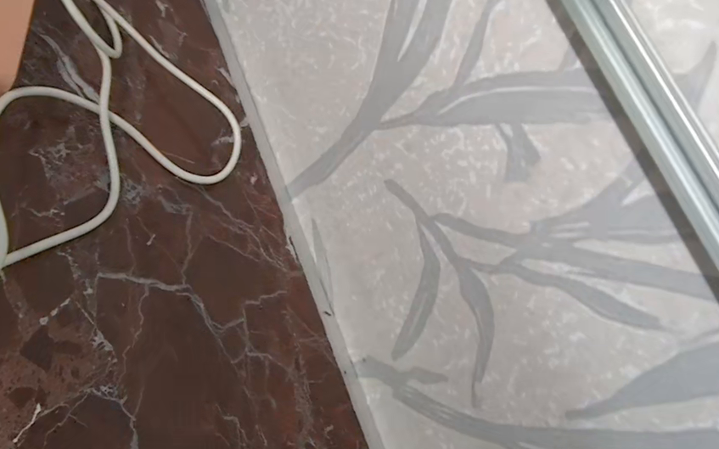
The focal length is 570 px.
Could you check if the spot at pixel (356, 287) is closer to the camera than 30 cm? Return a boolean.
false
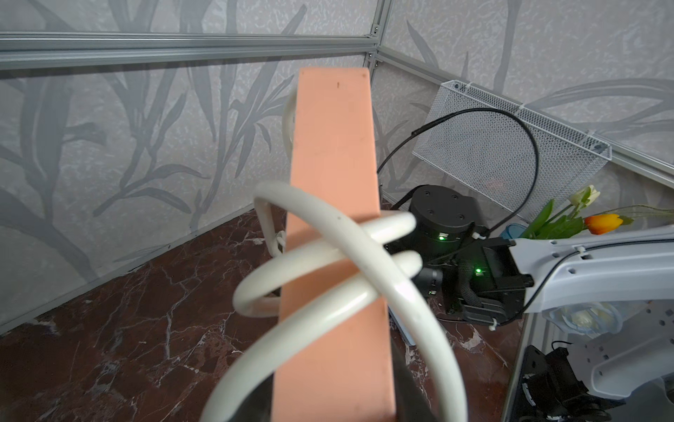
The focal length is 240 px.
Could you check if the spot at pixel (423, 55) is closer to the camera than 90 cm? Return a boolean.
true
